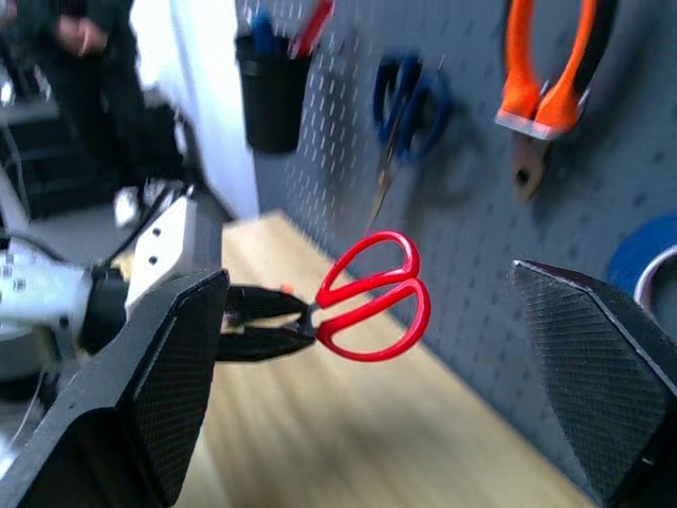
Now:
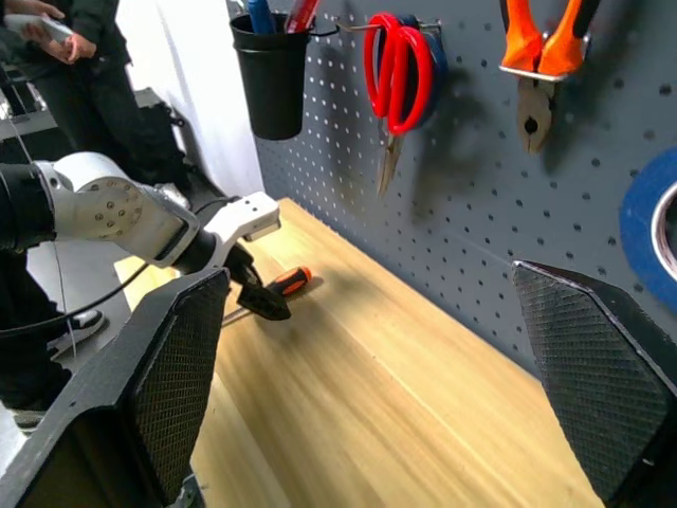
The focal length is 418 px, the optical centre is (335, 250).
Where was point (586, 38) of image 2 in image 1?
[584, 95]
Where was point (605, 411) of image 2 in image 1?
on the gripper
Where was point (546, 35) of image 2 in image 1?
[544, 89]
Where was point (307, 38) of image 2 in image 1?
[309, 64]
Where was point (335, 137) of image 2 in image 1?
[332, 156]
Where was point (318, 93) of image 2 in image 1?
[317, 116]
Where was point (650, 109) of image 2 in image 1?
[641, 174]
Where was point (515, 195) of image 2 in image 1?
[503, 240]
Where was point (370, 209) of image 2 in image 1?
[360, 234]
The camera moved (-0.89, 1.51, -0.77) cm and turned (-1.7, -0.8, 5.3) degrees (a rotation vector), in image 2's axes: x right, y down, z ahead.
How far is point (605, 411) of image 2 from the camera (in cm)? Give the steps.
Same point in image 1: it moves with the camera, so can't triangulate
Depth ≈ 7.0 cm
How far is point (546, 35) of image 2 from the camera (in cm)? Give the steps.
Same point in image 1: (544, 89)
Lens distortion: small
Without the rotation = (544, 89) rotated by (1.7, 0.8, -5.3) degrees = (537, 54)
Parallax in y = 54 - 35 = 19 px
Pixels from centre = 54 - 250 = -196 px
Depth = (focal length * move down - pixels from centre * move ahead) / parallax = (418 * 1.51 - (-196) * (-0.77)) / 19 = (631.18 - 150.92) / 19 = 480.26 / 19 = 25.3 cm
